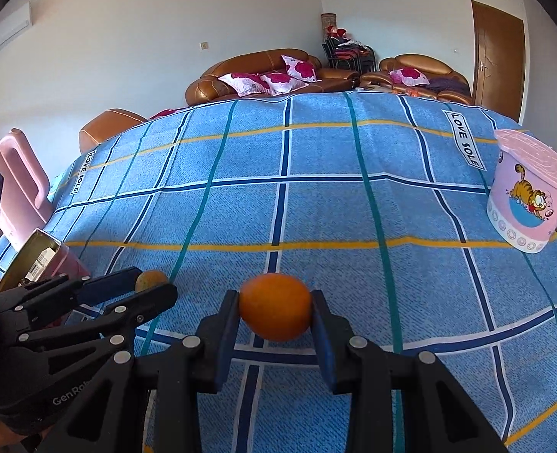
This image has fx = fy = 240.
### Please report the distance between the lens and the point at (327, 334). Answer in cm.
7.9 centimetres, roughly.

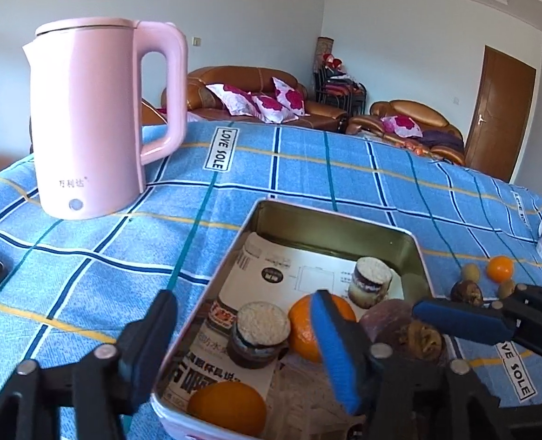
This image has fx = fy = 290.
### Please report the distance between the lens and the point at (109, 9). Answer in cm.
146.3 centimetres, roughly.

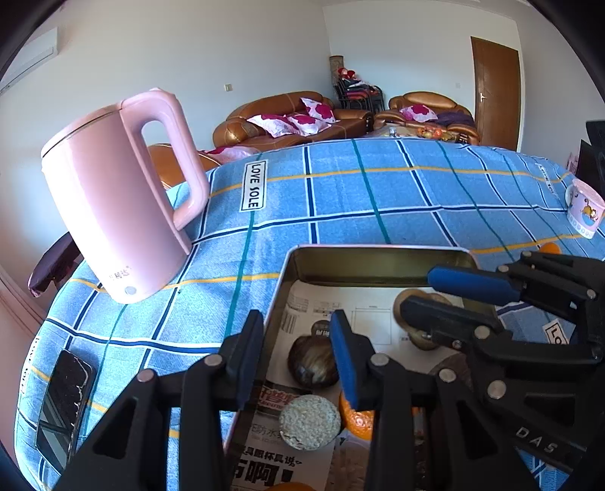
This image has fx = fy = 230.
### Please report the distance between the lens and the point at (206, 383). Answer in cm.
6.5 centimetres, roughly.

